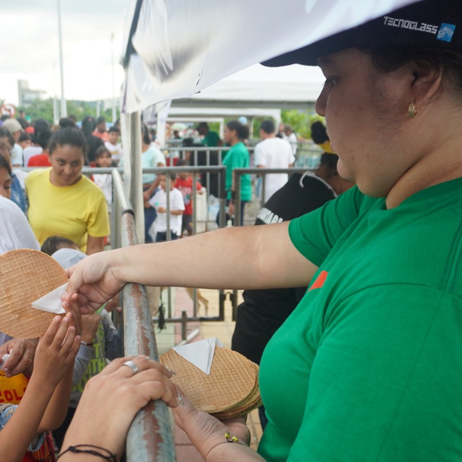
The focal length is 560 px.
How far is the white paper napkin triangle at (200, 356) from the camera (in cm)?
181.3
